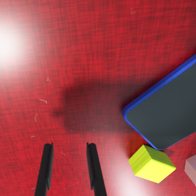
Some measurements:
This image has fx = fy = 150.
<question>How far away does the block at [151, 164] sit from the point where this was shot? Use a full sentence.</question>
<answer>The block at [151, 164] lies at roughly 173 mm from the camera.</answer>
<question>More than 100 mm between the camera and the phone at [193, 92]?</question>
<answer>yes</answer>
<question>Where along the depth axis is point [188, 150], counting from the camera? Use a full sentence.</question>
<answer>From the viewpoint of this photo, point [188, 150] is 206 mm away.</answer>
